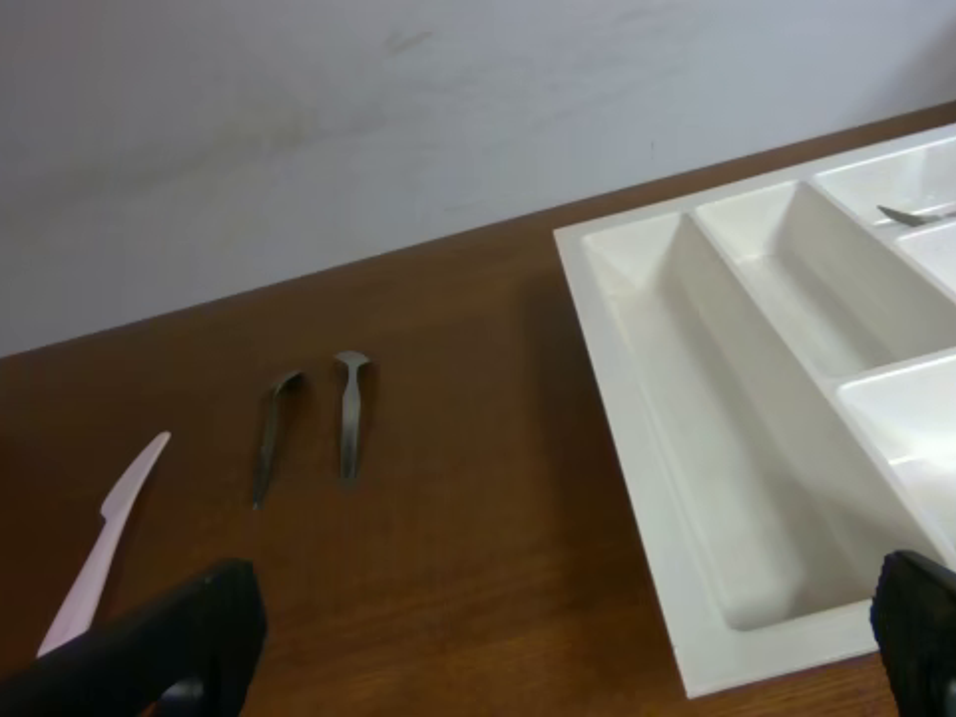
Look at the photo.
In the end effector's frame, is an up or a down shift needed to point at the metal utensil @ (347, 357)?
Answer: down
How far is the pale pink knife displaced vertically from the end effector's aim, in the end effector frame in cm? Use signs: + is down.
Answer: 19.3
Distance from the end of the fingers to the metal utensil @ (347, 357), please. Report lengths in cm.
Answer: 41.6
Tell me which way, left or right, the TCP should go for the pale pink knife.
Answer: left
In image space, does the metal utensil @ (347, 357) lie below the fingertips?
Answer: no
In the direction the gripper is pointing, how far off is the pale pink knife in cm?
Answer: 16.6
